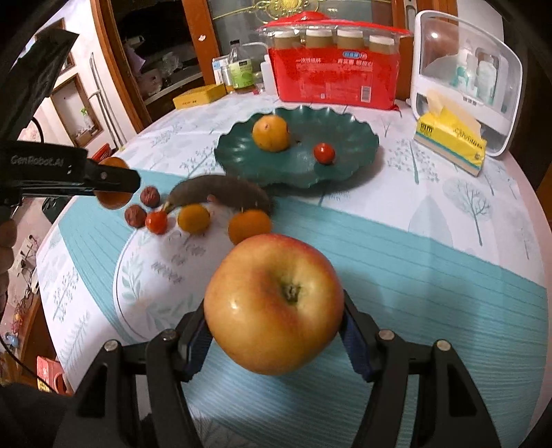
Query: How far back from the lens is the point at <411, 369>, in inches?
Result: 2.4 in
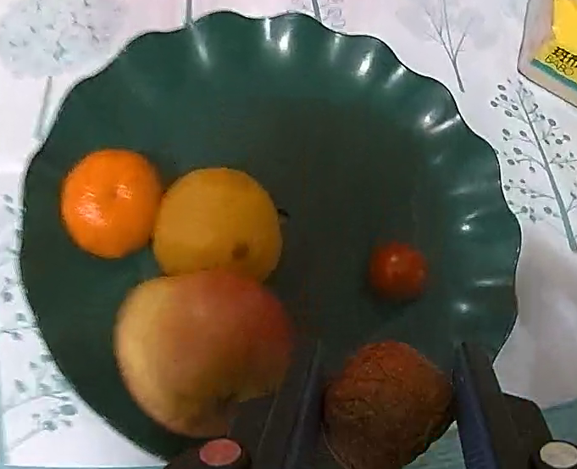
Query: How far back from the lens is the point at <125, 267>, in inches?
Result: 9.0 in
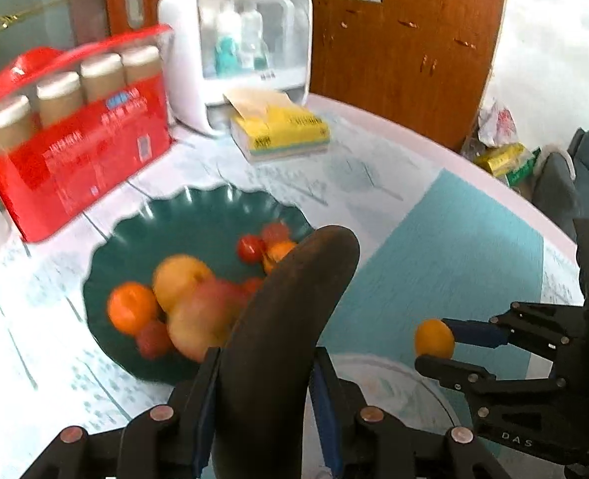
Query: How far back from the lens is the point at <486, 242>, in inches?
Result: 14.8 in
